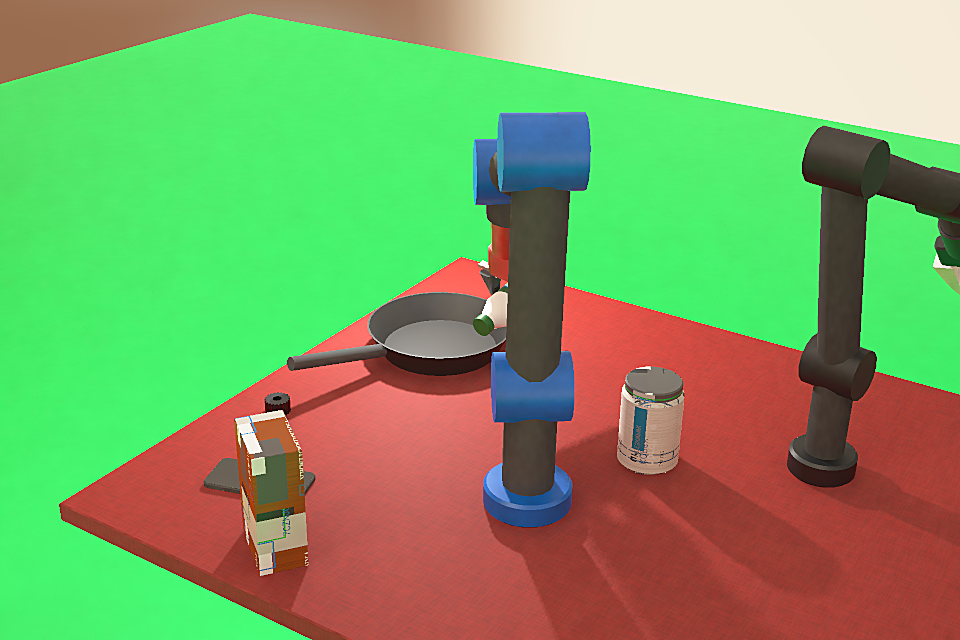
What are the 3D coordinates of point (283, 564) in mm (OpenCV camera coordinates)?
(-243, 303, 1565)

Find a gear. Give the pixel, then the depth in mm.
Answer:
(277, 402), 1890 mm

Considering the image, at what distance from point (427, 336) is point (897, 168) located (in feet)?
2.76

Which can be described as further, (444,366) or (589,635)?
(444,366)

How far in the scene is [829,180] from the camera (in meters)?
1.51

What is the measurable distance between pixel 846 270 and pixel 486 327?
1.710ft

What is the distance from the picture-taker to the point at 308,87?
6.43 meters

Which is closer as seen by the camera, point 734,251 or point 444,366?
point 444,366

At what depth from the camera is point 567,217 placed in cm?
149.1

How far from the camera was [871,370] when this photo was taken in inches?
67.14

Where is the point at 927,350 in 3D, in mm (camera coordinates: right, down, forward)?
(1412, 96, 3986)

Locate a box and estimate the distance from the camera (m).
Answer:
(272, 491), 1.512 m

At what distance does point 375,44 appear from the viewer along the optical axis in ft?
23.64

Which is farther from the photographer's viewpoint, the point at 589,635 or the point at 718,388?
the point at 718,388

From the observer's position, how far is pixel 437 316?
218.1 cm

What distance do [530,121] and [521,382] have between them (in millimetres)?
338

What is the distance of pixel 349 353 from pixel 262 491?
487 mm

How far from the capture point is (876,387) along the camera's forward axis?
6.574 ft

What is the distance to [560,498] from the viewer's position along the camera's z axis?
1.66 meters
